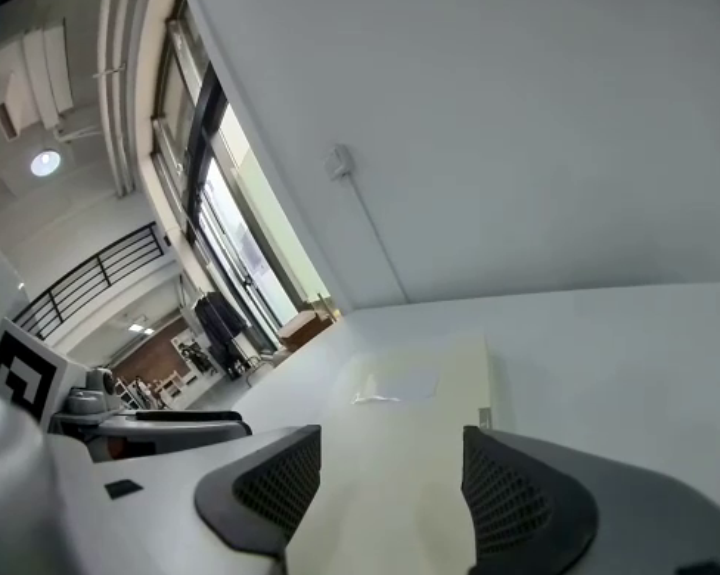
What depth does the camera see the spot at pixel (292, 360) at, in centimetres? Answer in JSON. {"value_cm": 76.1}
I'd like to know which is nearer the camera: the spot at pixel (251, 370) or the spot at pixel (549, 263). Answer in JSON. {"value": "spot at pixel (549, 263)"}
How far does the spot at pixel (534, 297) lie from the point of view of this shot, in centimetres? Answer in JSON. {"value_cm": 38.3}
Let me know the depth of the spot at pixel (520, 300). Answer in centimetres. Answer in JSON. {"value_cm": 40.3}
For this image, determine the depth of the spot at pixel (236, 255). Answer in centimetres. Answer in JSON. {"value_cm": 238.7}
